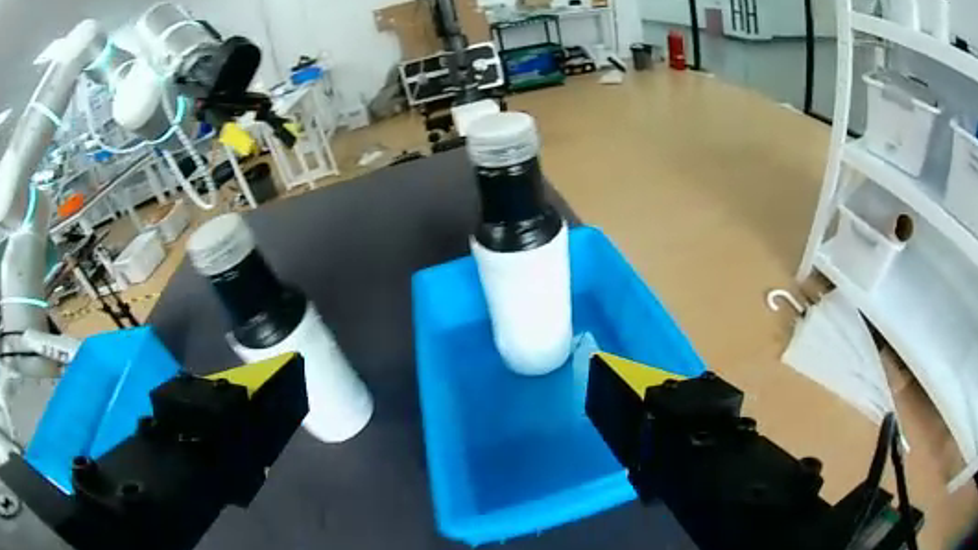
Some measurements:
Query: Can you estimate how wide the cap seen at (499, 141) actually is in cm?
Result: 3.9
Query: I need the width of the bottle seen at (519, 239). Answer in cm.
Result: 6.1
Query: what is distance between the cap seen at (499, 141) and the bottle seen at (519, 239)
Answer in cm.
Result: 6.0
